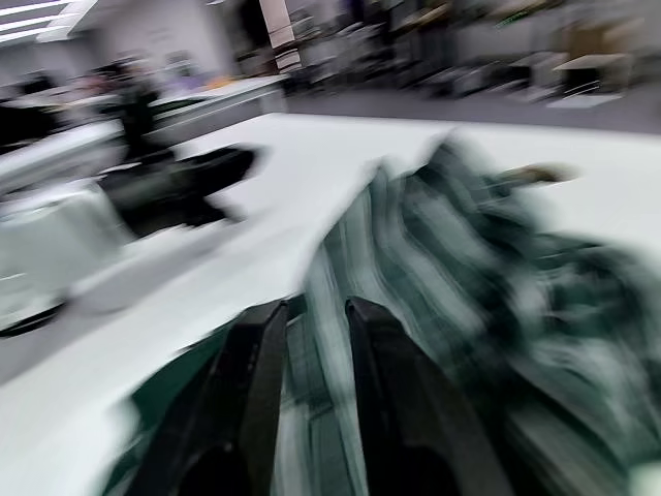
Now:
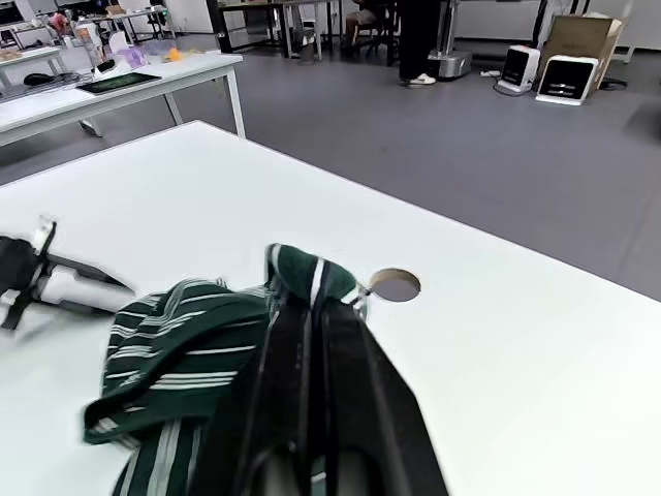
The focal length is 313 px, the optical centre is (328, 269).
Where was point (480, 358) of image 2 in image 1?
out of view
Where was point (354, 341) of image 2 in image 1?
on the gripper
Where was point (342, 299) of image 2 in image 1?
on the gripper
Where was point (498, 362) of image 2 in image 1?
out of view
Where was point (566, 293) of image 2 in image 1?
out of view
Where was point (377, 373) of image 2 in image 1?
on the gripper
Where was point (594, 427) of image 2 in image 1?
out of view
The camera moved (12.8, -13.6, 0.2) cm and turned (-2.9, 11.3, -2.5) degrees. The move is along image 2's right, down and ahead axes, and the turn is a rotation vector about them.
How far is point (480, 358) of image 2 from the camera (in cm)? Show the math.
In image 1: out of view, so can't triangulate
Estimated depth ≈ 25.3 cm
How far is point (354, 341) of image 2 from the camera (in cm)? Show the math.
In image 1: it moves with the camera, so can't triangulate
Estimated depth ≈ 7.1 cm
